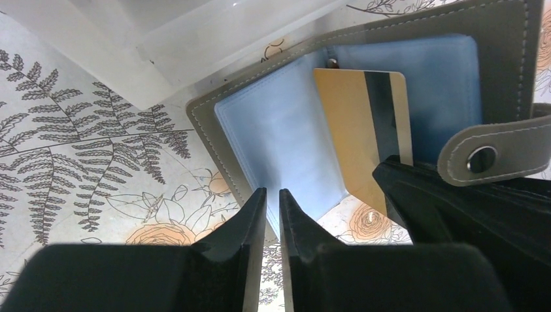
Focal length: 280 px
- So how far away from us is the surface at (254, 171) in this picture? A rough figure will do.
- about 0.15 meters
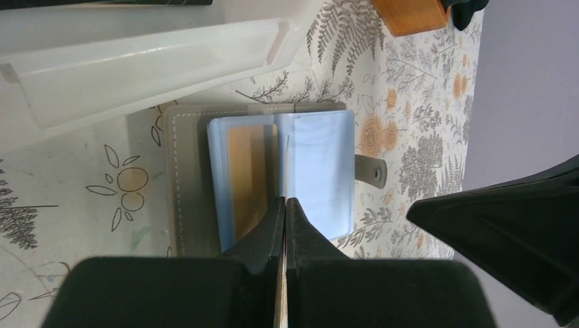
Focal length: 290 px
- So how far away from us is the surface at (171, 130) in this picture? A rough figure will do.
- about 0.14 meters
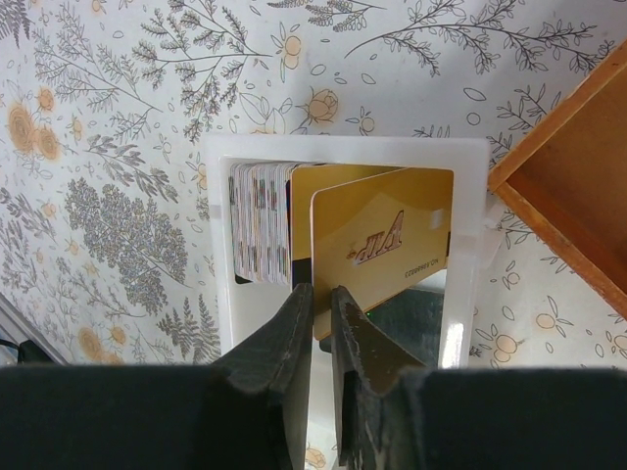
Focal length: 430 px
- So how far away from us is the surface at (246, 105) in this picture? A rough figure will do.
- about 0.27 meters
